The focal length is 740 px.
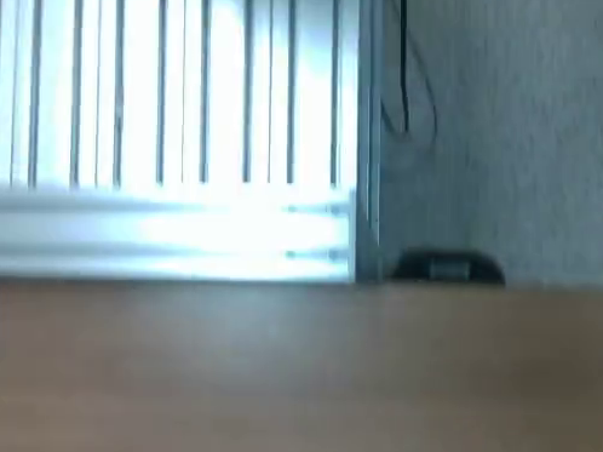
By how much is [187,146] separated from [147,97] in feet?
0.146

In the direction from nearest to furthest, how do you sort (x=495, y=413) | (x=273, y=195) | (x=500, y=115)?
(x=273, y=195) < (x=495, y=413) < (x=500, y=115)

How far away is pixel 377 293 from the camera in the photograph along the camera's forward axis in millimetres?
543

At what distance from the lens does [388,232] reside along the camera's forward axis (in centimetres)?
124.7

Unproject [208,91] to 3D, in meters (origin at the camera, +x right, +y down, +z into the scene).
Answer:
(-0.064, -0.093, 0.518)

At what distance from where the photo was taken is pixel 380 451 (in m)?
0.533

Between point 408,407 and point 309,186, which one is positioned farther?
point 408,407

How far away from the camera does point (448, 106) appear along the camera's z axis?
1.255 m

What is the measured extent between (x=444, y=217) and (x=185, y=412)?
2.545ft

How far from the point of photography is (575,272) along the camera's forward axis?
121.1 cm

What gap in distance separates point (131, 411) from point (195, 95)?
0.239 m

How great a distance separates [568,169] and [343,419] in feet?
2.737

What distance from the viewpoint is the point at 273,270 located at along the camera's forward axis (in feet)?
1.621

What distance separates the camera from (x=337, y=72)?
0.504 meters

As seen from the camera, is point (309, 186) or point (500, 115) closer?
point (309, 186)

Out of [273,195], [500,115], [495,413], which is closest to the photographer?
[273,195]

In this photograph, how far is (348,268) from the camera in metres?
0.488

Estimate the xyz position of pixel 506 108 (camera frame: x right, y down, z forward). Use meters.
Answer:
(0.345, -0.198, 1.244)

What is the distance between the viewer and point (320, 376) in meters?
0.543

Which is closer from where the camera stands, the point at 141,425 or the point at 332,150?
the point at 332,150

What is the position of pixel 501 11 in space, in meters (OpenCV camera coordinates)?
(0.340, -0.363, 1.261)

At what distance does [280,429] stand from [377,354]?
0.296ft

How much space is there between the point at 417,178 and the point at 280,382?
0.760 metres
